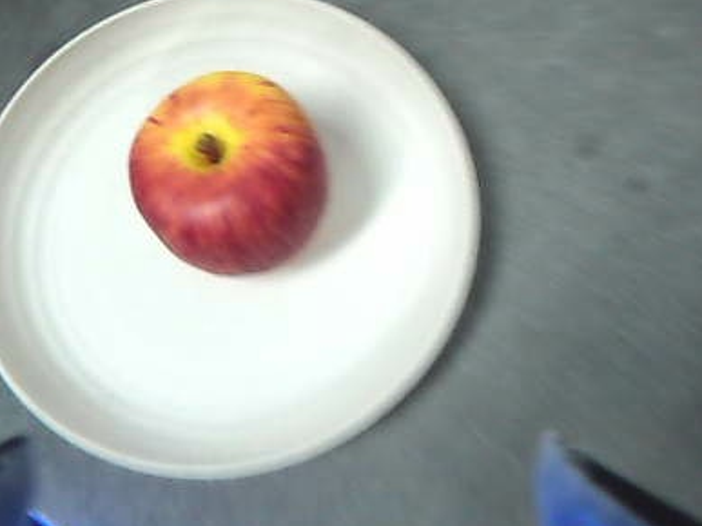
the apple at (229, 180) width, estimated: 6.5 centimetres.
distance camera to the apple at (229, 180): 27.2 centimetres.
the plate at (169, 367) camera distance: 33.3 centimetres.
